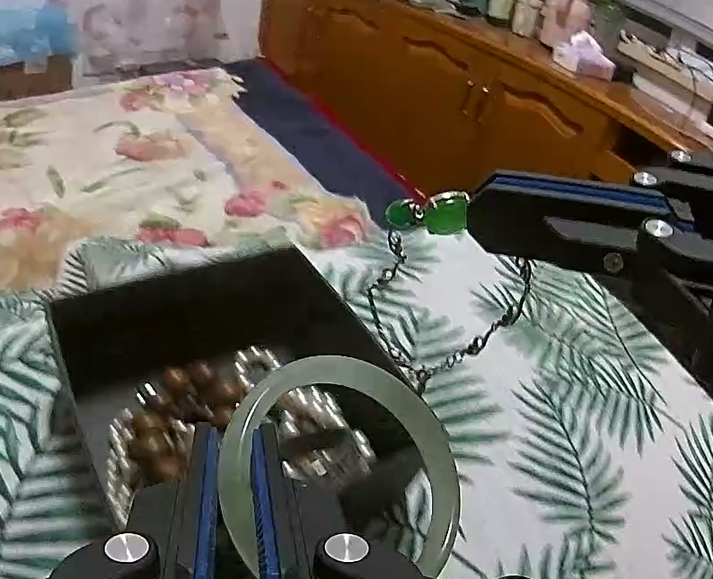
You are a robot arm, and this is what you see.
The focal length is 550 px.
<question>I want to know how far the point at <362, 75> is from the camera.</question>
<answer>1.77 meters.</answer>
<question>I want to know how far the point at <489, 577> is from the camera.</question>
<answer>0.23 meters.</answer>
<question>I want to know how far the point at <2, 521> is from the camera.</question>
<answer>0.18 meters.</answer>
<question>I want to know how far the point at <287, 337> is from the camera.</question>
<answer>0.29 meters.</answer>
